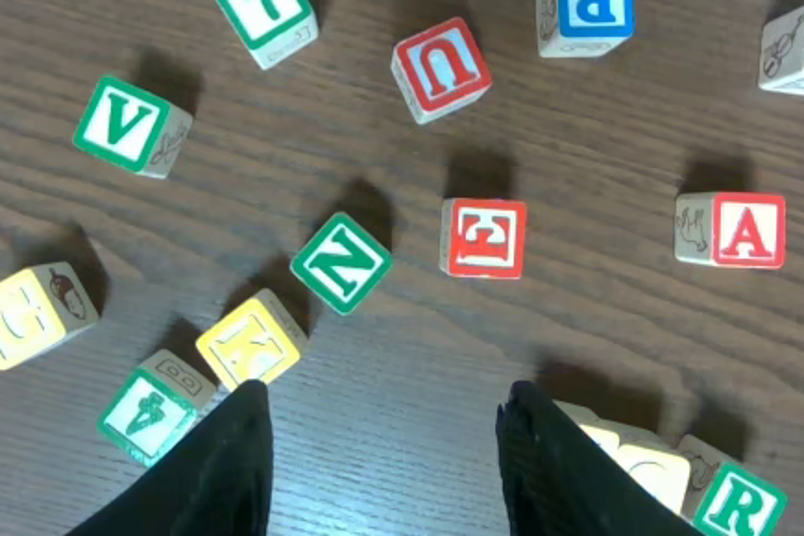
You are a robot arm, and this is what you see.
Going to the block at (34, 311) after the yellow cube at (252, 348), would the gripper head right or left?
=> left
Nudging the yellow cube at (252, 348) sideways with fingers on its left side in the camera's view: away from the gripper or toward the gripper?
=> toward the gripper
